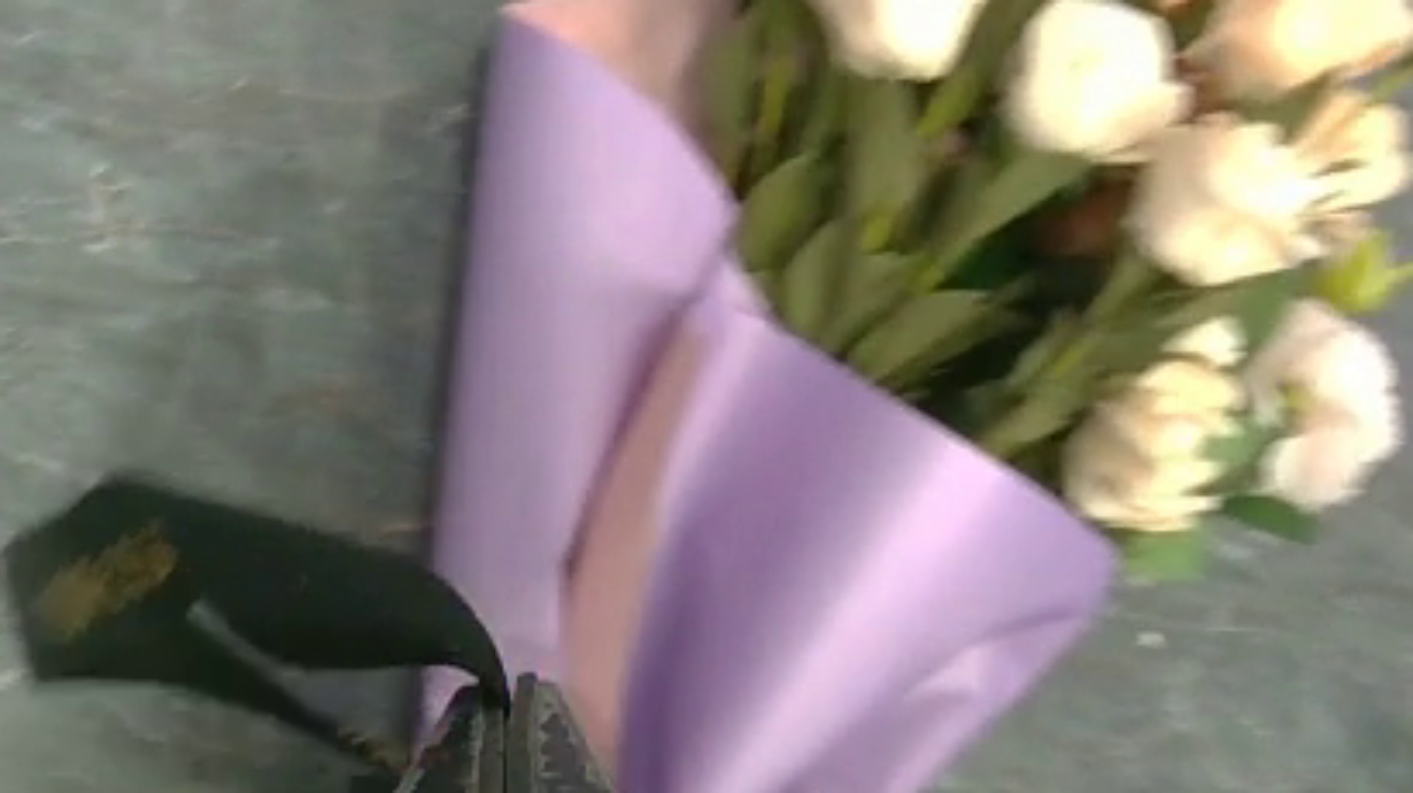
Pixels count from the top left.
Question: The lilac paper at pixel (x=815, y=580) is fixed in place; which horizontal direction should the flowers be shifted to reach it? Answer in JSON.
Answer: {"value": "left"}

Question: Moving the flowers toward the lilac paper at pixel (x=815, y=580): up or down, as seen in the picture? Answer in JSON.
Answer: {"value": "down"}

Question: In this gripper camera view, is the flowers too wide to fit between fingers that open to 0.7 inches? Answer in JSON.
Answer: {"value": true}

